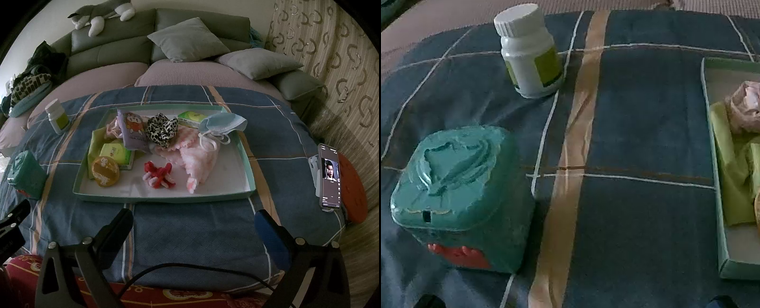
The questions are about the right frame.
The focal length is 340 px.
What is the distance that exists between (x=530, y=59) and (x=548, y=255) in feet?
0.67

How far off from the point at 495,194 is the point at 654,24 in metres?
0.37

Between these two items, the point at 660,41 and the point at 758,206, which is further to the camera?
the point at 660,41

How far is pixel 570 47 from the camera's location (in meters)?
0.43

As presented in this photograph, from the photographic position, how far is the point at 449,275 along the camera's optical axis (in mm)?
231

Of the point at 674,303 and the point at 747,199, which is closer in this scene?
the point at 674,303

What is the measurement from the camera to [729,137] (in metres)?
0.24

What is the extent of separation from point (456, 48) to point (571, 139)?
30.3 centimetres

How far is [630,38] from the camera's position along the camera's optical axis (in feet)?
1.37

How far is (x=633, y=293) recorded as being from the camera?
197 millimetres

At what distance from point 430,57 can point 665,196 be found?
0.42m

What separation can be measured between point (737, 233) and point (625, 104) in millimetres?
170

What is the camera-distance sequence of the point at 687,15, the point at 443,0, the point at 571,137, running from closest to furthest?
the point at 571,137, the point at 687,15, the point at 443,0

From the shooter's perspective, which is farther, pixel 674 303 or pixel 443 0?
pixel 443 0

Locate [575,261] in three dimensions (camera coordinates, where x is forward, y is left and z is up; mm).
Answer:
(222, -3, -75)

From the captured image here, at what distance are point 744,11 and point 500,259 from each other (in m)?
0.56

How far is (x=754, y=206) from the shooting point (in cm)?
20.2

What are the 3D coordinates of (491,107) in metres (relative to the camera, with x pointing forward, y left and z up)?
(0.368, 0.088, 0.053)

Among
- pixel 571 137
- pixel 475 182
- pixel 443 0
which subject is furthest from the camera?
pixel 443 0

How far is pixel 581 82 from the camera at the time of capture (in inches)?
14.55

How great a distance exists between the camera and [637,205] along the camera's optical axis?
0.24m

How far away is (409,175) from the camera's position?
0.20 m

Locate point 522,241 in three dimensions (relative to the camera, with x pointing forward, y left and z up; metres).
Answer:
(0.229, 0.034, -0.062)
